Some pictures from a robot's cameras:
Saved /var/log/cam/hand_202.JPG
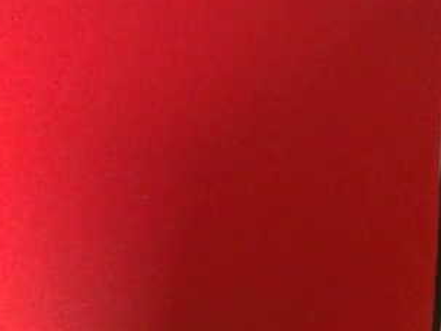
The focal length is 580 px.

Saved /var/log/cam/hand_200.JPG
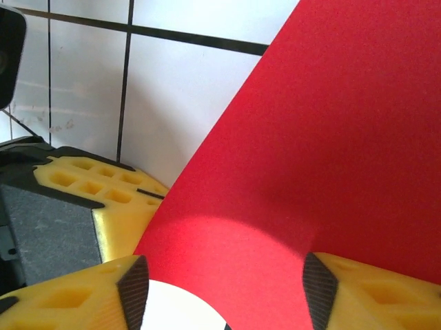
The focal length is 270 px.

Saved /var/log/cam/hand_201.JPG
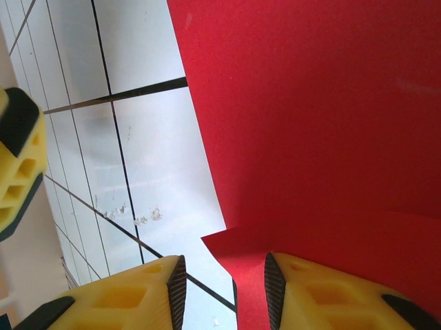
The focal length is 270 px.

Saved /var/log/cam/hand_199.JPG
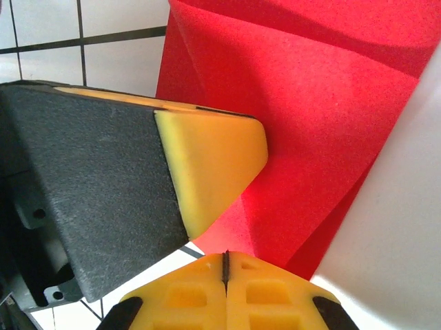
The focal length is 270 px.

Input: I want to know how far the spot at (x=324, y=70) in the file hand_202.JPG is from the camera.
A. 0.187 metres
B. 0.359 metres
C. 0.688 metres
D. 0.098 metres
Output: D
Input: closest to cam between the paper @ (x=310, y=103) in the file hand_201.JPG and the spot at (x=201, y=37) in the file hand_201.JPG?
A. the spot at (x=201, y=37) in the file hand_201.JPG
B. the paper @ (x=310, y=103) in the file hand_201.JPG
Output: B
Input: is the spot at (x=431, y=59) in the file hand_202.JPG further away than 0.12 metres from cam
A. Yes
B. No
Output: B
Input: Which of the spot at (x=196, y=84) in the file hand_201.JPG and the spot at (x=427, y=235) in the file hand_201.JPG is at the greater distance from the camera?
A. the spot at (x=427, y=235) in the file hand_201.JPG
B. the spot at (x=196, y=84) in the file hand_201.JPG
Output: B
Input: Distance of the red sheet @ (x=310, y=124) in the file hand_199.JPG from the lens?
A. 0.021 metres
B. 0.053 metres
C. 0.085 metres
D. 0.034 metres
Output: C
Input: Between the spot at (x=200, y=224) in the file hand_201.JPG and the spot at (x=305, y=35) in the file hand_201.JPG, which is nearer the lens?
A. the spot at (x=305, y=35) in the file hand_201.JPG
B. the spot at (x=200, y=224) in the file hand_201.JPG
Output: A
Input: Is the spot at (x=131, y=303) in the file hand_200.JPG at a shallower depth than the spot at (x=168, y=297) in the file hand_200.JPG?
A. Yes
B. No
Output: A
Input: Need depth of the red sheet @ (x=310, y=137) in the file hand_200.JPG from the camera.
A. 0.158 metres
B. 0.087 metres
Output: B
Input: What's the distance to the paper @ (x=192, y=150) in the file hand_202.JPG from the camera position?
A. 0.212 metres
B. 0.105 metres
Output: B
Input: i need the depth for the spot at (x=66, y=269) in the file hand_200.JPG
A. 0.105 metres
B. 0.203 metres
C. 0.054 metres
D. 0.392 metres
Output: A
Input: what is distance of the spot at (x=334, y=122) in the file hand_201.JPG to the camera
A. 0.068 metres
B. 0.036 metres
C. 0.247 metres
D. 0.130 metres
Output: A
